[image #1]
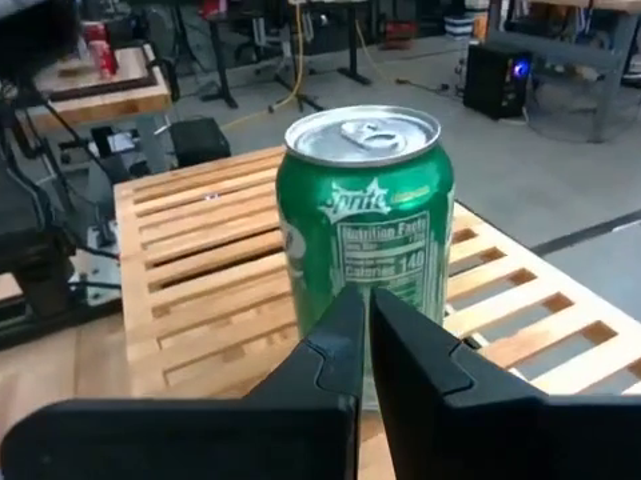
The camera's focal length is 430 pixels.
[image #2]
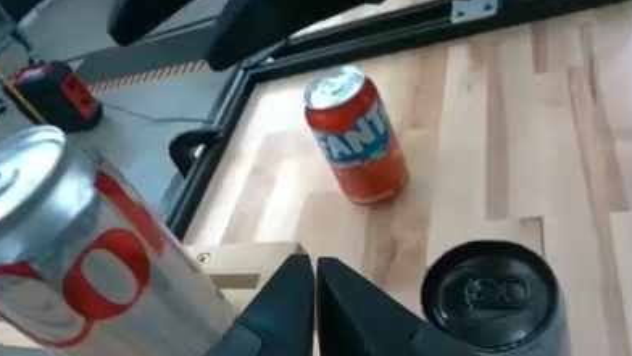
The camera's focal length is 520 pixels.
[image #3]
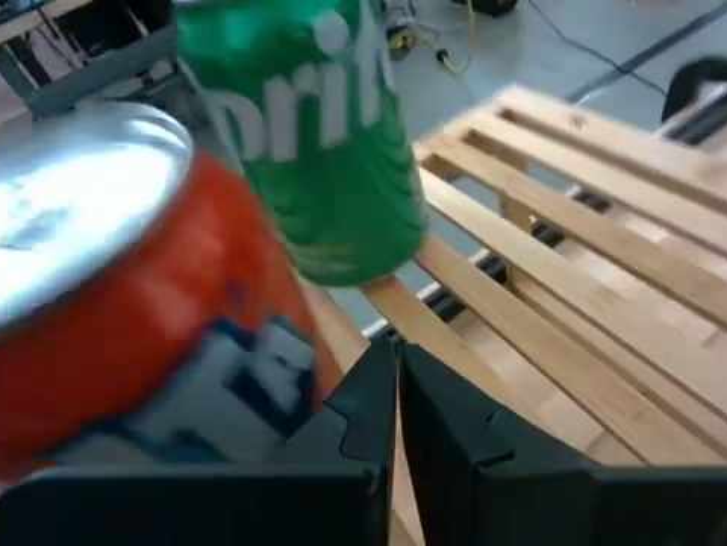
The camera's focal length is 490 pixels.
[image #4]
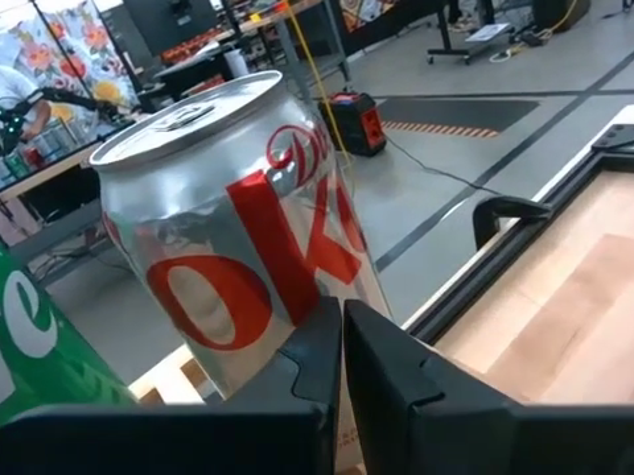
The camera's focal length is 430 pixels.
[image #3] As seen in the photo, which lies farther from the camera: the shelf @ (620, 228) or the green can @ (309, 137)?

the shelf

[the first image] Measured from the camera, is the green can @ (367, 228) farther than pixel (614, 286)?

no

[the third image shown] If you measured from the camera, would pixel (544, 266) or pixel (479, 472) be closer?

pixel (479, 472)

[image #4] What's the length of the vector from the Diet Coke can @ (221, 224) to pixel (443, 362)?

2.2 in

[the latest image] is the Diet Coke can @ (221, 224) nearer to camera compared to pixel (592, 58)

yes

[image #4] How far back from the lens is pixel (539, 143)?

92.4 in

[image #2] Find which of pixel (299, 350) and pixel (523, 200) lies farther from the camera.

pixel (523, 200)

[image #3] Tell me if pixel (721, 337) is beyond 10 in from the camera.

no

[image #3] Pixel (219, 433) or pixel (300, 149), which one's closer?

pixel (219, 433)

